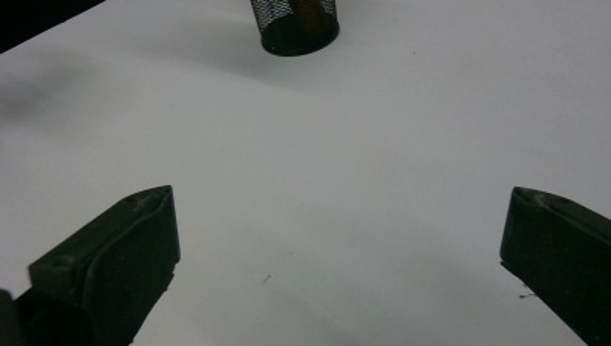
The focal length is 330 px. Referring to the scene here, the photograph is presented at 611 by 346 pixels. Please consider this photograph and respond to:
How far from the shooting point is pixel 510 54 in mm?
267

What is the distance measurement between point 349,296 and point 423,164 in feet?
0.317

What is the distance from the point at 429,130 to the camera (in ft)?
0.752

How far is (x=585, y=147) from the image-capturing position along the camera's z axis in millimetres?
197

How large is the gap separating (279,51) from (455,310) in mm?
270

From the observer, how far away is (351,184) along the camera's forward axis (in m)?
0.212

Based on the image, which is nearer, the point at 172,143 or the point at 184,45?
the point at 172,143

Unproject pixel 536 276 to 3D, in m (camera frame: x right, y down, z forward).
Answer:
(0.054, 0.024, 0.077)

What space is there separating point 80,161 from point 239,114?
0.139 metres

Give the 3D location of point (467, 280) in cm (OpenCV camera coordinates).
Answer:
(8.0, 5.3, 16.1)

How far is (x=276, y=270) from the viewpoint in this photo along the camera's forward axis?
184mm

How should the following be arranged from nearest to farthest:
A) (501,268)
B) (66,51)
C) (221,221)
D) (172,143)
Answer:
(501,268), (221,221), (172,143), (66,51)

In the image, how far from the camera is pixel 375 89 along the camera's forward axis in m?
0.269

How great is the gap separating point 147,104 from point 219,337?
0.774ft

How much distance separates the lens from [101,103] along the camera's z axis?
33.3 centimetres

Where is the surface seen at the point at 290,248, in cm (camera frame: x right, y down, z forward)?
(-0.9, 4.3, 19.1)

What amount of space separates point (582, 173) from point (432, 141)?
0.274ft

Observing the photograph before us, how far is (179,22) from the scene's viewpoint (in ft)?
1.413

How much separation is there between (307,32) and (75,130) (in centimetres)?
23.3

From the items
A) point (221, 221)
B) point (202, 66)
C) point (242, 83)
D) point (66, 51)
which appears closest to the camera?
point (221, 221)

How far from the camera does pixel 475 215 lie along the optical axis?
0.182 metres

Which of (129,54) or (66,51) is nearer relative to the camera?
(129,54)

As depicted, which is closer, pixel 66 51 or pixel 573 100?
pixel 573 100
